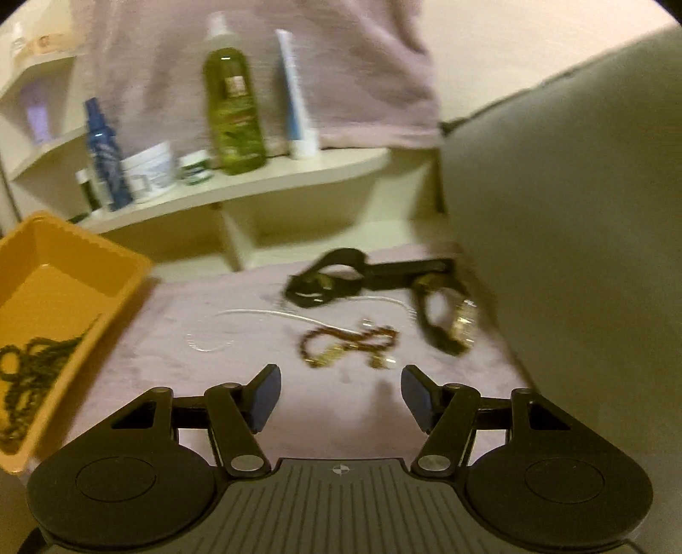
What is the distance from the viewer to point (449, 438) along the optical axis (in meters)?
0.065

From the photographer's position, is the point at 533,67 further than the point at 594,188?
Yes

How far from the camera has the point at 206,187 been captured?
0.288m

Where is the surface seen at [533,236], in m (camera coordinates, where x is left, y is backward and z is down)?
(-0.115, -0.163, -0.034)

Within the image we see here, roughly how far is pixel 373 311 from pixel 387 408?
3.53 inches

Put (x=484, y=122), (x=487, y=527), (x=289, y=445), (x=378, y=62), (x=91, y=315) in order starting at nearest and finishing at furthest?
(x=487, y=527)
(x=289, y=445)
(x=484, y=122)
(x=378, y=62)
(x=91, y=315)

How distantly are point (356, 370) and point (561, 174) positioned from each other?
6.94 inches

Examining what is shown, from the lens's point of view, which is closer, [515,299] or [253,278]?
[515,299]

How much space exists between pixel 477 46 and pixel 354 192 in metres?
0.248

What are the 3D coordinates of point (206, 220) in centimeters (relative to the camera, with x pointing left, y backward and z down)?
(17.7, -38.9, -9.5)

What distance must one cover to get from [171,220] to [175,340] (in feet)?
0.688

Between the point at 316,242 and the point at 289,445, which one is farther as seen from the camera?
the point at 316,242

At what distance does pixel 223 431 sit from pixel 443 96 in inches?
15.16

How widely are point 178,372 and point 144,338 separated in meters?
0.075

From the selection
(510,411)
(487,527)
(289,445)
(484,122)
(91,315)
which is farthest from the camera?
(91,315)

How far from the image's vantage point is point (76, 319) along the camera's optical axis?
271 mm

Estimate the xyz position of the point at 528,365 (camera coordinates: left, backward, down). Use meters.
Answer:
(-0.120, -0.173, 0.046)

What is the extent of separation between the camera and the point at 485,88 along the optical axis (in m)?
0.296

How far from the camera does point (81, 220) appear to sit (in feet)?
1.143

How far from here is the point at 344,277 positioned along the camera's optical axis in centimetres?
28.5

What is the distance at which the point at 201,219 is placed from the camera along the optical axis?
38.8 centimetres

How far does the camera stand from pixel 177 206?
284 millimetres

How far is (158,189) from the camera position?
0.302m
